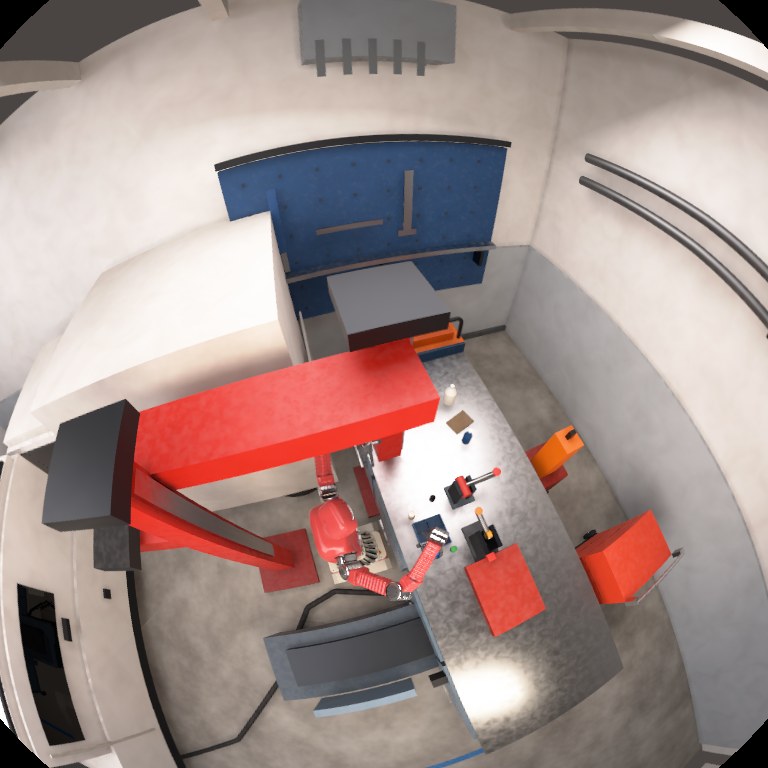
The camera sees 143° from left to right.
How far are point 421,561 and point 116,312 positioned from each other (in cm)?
224.3

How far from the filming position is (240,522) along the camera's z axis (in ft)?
9.081

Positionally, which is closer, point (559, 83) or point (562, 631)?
point (562, 631)

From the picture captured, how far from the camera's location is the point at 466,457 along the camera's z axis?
7.490 ft

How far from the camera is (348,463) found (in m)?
3.214

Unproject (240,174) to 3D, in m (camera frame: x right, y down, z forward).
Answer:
(-1.106, -1.615, 1.801)

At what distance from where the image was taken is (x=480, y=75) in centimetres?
162.9

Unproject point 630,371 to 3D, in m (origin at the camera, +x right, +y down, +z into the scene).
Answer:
(2.473, -0.125, 2.388)

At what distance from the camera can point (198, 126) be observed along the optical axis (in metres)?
1.426

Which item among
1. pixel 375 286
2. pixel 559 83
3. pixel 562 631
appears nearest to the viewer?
pixel 375 286

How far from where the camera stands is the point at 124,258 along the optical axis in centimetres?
193.0

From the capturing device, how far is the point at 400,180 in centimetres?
227.2

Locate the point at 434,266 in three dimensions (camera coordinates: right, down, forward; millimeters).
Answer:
(548, -1275, 3139)

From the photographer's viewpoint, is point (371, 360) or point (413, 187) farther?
point (413, 187)

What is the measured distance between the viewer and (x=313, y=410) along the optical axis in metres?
1.109

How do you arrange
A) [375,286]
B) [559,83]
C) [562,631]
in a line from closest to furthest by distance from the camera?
[375,286], [562,631], [559,83]

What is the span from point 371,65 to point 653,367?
11.255 feet

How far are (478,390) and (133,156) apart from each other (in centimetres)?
360.7

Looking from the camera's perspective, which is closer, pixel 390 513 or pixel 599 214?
pixel 390 513

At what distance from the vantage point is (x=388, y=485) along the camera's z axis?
2161mm

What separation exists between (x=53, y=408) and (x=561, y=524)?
3479mm

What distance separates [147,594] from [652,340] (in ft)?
19.118

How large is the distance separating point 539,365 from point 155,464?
426.8 cm
